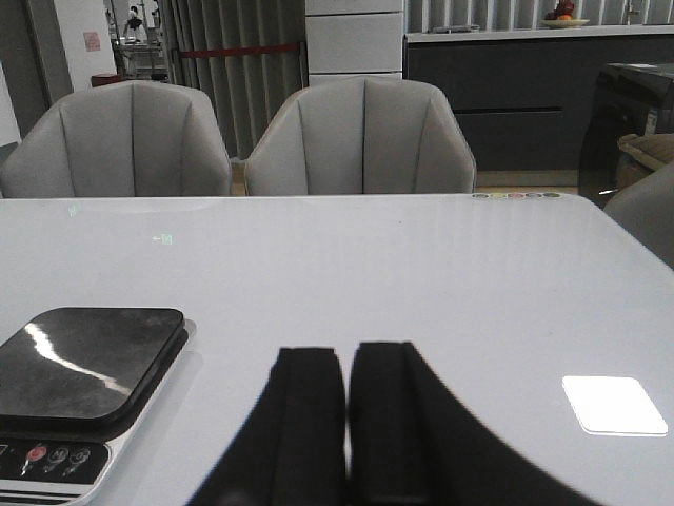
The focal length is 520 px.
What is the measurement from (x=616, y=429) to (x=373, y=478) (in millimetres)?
362

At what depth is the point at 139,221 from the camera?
809 millimetres

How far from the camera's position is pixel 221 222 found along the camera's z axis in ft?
2.60

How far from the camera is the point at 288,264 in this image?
0.64 meters

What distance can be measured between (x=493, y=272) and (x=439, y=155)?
1.680ft

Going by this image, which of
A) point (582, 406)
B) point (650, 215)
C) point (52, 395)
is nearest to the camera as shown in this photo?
point (52, 395)

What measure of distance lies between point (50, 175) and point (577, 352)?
1117 mm

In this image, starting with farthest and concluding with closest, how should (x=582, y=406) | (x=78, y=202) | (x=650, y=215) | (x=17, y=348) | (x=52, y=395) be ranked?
(x=78, y=202)
(x=650, y=215)
(x=17, y=348)
(x=582, y=406)
(x=52, y=395)

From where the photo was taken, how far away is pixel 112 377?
37.9 cm

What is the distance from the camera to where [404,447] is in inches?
3.35

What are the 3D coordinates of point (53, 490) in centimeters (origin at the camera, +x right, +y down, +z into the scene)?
(-16.4, 14.6, 30.6)

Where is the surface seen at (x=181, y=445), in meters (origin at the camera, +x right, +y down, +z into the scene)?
(-0.107, 0.144, 0.367)

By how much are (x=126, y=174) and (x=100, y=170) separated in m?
0.06

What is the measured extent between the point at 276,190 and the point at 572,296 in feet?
2.36

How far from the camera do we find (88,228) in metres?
0.79

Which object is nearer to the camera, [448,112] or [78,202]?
[78,202]

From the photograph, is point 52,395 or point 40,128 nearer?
point 52,395

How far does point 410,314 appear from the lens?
0.52 meters

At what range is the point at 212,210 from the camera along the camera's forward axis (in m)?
0.85

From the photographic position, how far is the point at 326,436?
8.6 centimetres

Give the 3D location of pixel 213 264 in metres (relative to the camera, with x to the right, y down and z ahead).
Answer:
(-0.152, 0.029, 0.653)

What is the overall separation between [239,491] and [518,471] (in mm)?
38

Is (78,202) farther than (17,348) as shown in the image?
Yes
